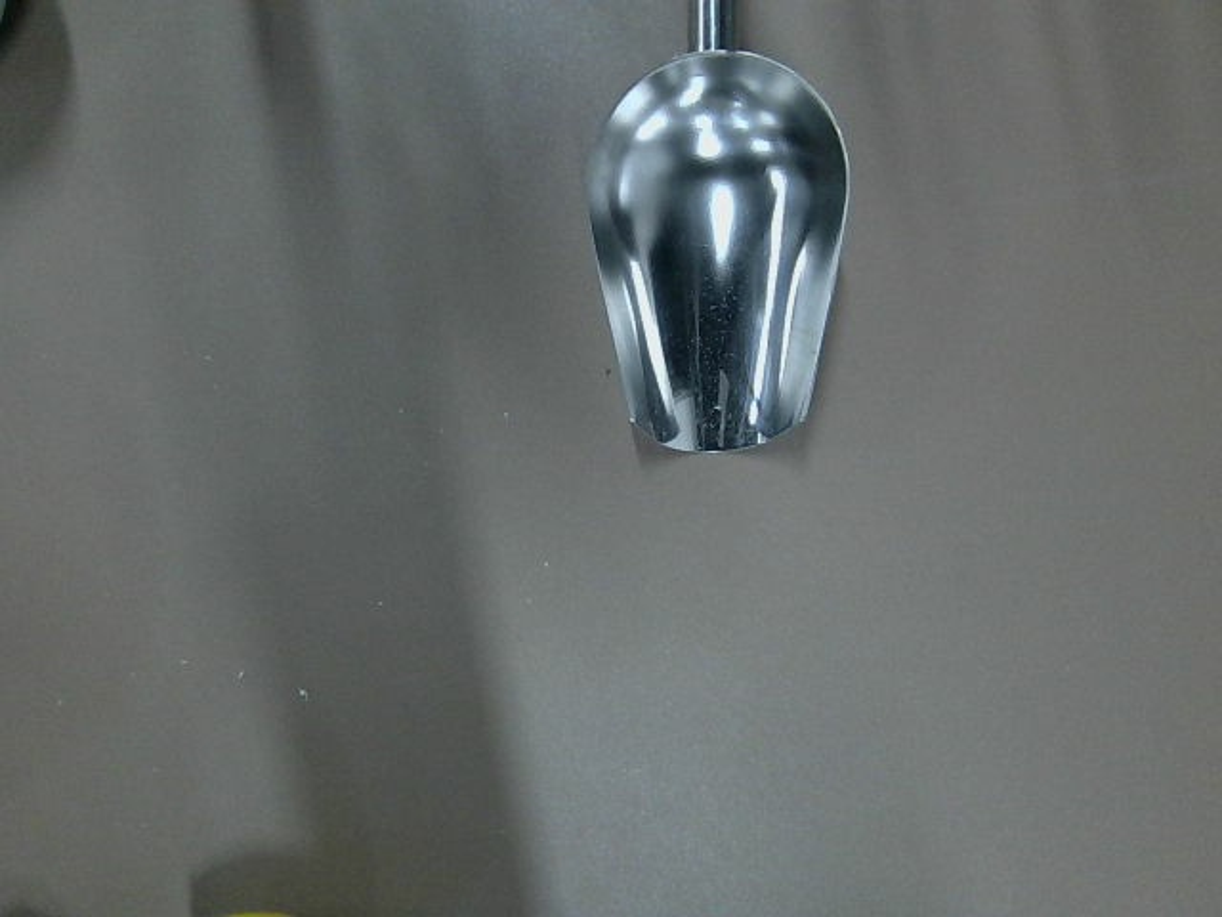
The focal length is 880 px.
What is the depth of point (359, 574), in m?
0.362
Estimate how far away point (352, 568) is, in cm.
36.2
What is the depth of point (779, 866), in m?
0.360
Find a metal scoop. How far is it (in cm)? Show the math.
Pixel: (718, 163)
Edge pixels: (592, 225), (842, 225)
Span in the image = 842 - 592 = 250 px
True span ≈ 9.3 cm
Distance = focal length × true span / span in the image = 880 × 9.3 / 250 = 32.7 cm
